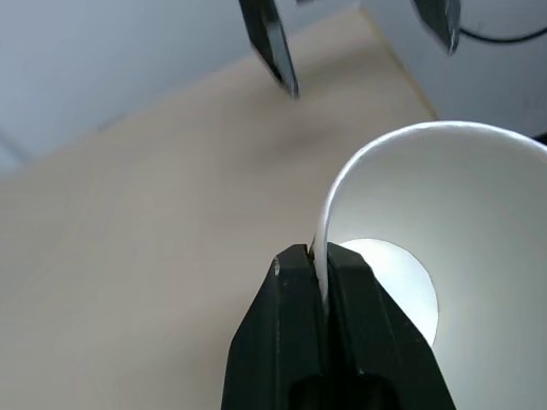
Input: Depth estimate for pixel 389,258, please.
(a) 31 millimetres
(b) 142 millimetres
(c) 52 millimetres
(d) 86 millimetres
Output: (b) 142 millimetres
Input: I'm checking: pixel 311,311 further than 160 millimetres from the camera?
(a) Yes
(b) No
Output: (b) No
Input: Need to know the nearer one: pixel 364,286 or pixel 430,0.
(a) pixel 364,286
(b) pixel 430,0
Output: (a) pixel 364,286
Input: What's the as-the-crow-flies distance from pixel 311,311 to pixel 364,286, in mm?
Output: 11 millimetres.
